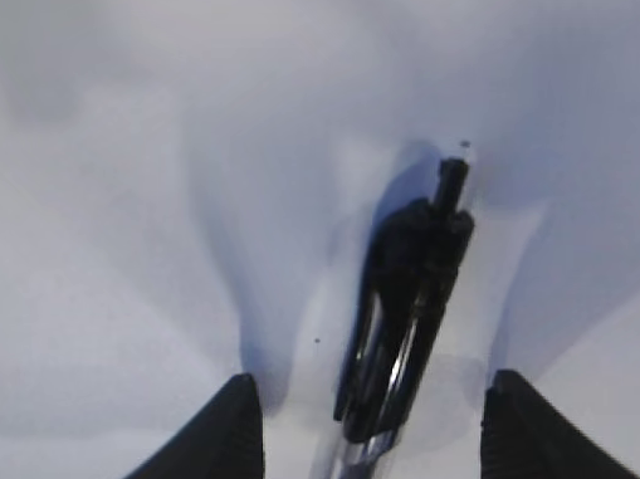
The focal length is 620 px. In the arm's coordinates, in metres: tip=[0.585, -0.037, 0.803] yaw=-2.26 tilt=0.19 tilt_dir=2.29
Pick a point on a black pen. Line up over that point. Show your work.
Black pen: pixel (392, 361)
Going straight down, the gripper lands at: (369, 390)
Error right in the image: about 0.005 m
Error up in the image: about 0.012 m
Image right, in the arm's axes = (cos(yaw), sin(yaw)) = (cos(-2.26), sin(-2.26)) = (-0.636, -0.772)
Image up, in the arm's axes = (-sin(yaw), cos(yaw)) = (0.772, -0.636)
Move = error right * image right + error up * image up = 0.005 * (-0.636, -0.772) + 0.012 * (0.772, -0.636) = (0.006, -0.011) m
Target = tip + move = (0.585, -0.037) + (0.006, -0.011) = (0.591, -0.048) m
Length of the move = sqrt(0.006^2 + (-0.011)^2) = 0.013 m
Lined up before the move (within 0.02 m)? 0.013 < 0.02, so yes
